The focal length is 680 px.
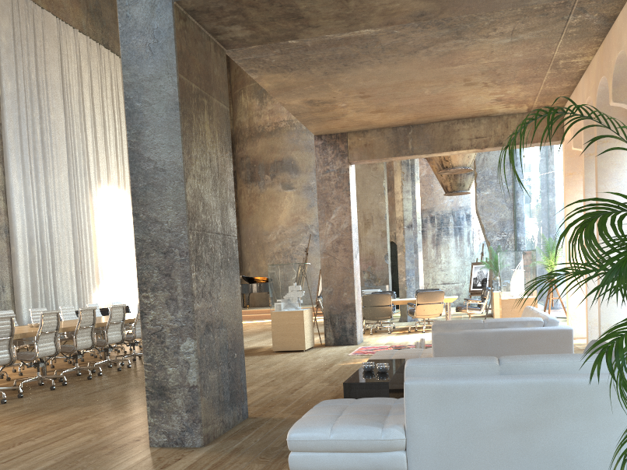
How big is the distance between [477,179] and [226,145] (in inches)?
528

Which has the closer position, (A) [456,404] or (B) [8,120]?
(A) [456,404]

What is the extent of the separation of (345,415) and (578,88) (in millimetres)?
8020

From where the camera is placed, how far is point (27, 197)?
16995mm

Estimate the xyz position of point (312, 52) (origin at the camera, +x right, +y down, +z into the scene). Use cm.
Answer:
(-2, -209, 835)

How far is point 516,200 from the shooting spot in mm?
24620

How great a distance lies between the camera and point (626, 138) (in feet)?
8.87

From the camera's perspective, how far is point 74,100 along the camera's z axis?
19678 millimetres

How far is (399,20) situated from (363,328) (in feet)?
32.3

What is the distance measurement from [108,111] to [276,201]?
767cm

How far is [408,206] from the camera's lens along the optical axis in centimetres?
1857

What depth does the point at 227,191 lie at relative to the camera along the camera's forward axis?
19.7 ft

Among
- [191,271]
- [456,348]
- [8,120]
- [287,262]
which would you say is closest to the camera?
[191,271]

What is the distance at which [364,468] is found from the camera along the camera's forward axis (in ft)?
12.3

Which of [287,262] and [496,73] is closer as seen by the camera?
[496,73]

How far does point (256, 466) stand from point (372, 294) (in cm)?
1030

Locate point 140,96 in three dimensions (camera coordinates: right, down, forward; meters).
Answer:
(-1.28, -1.01, 5.21)

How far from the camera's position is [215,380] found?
5320 mm

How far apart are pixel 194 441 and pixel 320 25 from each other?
3469mm

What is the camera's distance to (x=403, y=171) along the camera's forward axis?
60.9ft

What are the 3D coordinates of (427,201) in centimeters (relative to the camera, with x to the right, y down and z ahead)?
(418, -120, 2568)

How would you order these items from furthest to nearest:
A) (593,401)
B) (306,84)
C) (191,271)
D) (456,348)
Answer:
(306,84)
(456,348)
(191,271)
(593,401)

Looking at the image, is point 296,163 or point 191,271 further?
point 296,163
